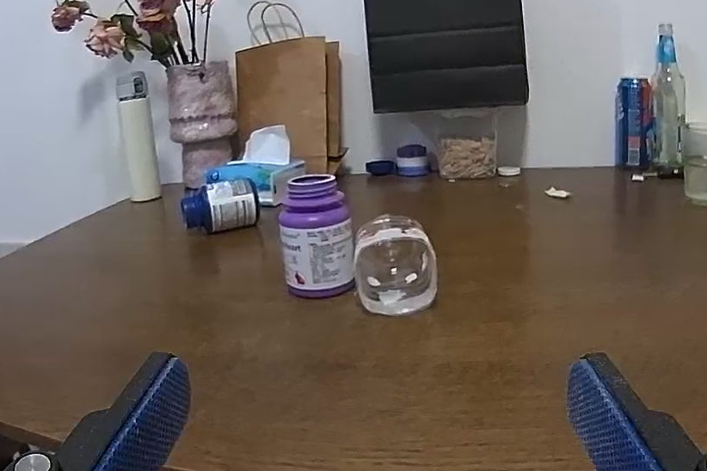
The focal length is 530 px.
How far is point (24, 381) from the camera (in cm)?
31.9
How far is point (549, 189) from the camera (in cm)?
78.1
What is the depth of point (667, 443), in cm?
7.4
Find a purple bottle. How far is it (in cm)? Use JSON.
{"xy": [315, 247], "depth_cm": 44.0}
